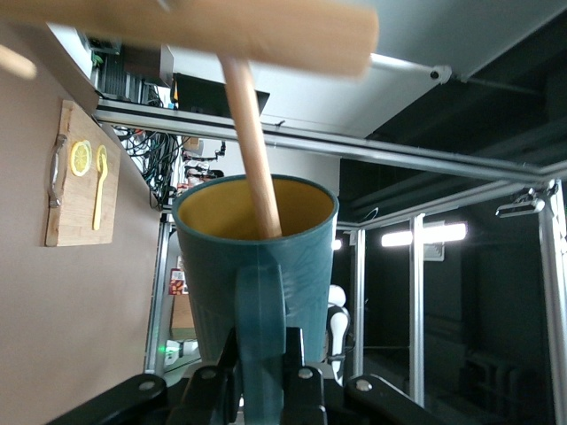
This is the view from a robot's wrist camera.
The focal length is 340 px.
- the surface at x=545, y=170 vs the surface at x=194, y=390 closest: The surface at x=194, y=390
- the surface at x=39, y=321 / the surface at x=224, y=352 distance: 0.558 m
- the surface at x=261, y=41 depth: 0.109 m
